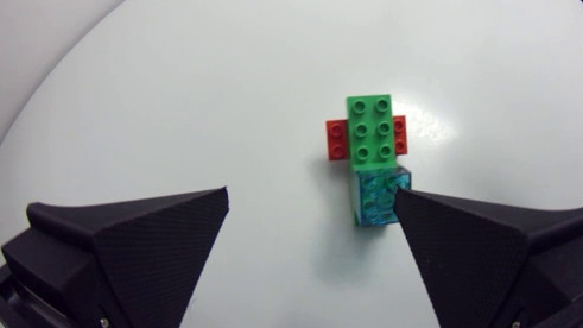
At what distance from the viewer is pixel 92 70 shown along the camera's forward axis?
34.0 cm

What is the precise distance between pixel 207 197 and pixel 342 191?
0.143m

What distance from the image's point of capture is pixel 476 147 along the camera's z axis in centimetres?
21.1

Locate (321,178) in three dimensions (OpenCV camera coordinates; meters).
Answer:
(0.025, 0.013, 0.226)

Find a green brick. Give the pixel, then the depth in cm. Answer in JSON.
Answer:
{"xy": [372, 132], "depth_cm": 17.6}

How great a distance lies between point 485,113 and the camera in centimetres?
22.1

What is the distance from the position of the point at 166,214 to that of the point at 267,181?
16.2 cm

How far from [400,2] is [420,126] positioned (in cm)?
19.3

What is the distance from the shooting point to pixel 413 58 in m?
0.256

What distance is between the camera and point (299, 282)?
198mm

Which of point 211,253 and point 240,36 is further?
point 240,36

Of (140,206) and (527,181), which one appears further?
(527,181)

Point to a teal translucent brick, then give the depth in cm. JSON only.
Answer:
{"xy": [380, 195], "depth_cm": 14.9}

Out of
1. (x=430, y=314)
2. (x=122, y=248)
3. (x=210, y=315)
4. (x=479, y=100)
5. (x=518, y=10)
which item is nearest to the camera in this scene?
(x=122, y=248)

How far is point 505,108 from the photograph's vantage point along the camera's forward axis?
0.218 m

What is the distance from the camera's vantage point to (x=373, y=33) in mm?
277

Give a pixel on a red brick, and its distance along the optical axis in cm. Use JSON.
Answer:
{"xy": [336, 138], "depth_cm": 19.6}

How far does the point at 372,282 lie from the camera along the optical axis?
0.189 metres

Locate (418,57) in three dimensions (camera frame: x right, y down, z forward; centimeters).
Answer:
(14.0, -11.4, 25.6)

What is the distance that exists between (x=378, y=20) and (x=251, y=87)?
0.177 meters
